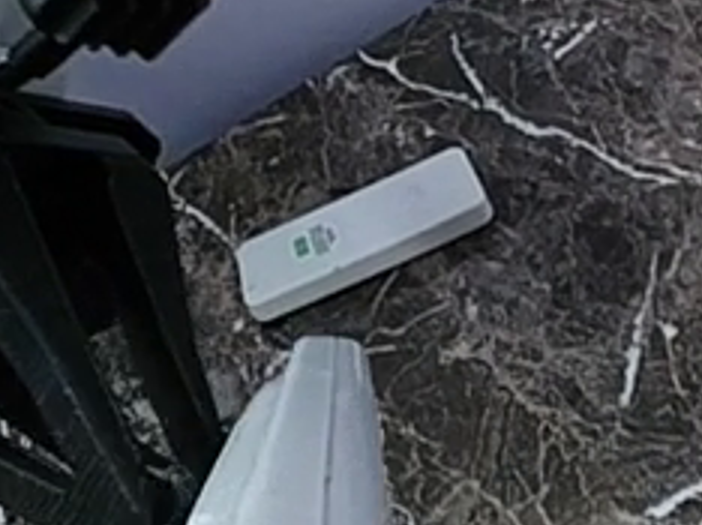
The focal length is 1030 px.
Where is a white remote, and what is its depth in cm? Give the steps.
Pixel: (427, 205)
Endpoints: (245, 288), (477, 183)
Span in the image = sqrt((477 - 245)**2 + (288 - 183)**2) = 255 px
Real span ~ 13.4 cm
Depth = focal length * real span / span in the image = 1030 * 13.4 / 255 = 54.1 cm
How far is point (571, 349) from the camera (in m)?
0.430
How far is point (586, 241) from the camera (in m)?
0.474
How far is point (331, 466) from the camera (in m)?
0.083
